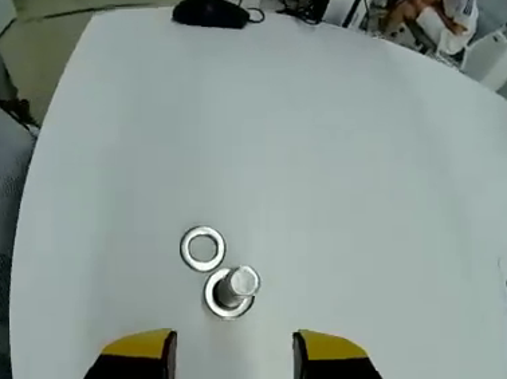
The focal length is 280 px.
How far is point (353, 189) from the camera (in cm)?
26.8
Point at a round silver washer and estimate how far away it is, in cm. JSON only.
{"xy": [230, 314], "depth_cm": 19.6}
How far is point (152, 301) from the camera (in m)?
0.204
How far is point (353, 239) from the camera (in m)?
0.245
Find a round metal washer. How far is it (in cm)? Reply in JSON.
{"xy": [203, 231], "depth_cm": 22.9}
